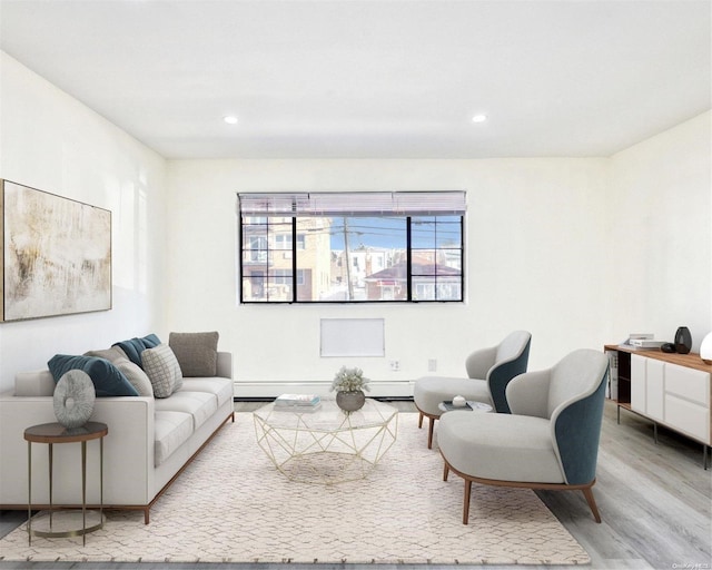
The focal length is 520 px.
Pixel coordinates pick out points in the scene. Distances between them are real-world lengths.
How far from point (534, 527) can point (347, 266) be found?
12.3 feet

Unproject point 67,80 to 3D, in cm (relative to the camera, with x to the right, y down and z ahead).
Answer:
(-197, -139, 357)

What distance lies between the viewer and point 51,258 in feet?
11.6

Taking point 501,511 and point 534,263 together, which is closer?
point 501,511

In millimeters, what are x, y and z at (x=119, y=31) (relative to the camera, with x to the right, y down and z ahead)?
(-1303, -1395, 2885)

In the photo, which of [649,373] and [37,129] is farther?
[649,373]

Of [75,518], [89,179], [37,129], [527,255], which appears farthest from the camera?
[527,255]

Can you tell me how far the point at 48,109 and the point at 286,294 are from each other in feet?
10.0

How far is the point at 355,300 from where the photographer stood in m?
6.01

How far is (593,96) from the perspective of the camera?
392 centimetres

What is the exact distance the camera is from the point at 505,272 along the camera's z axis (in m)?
5.91

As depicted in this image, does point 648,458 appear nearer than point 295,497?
No

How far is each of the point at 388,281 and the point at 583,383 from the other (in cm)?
327

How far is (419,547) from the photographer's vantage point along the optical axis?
2521 millimetres

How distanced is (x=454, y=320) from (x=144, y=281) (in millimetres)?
3338

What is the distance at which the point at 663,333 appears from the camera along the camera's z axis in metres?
4.84

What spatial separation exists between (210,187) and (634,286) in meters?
4.67

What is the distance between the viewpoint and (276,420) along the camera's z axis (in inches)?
136

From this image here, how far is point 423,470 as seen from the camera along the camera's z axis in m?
3.56

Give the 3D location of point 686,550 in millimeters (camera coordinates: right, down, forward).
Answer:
(1567, 1256, 2479)

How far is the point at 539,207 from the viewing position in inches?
233

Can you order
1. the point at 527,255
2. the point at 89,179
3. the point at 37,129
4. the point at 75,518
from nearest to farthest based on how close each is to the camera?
the point at 75,518, the point at 37,129, the point at 89,179, the point at 527,255

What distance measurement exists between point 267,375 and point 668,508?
4049 mm
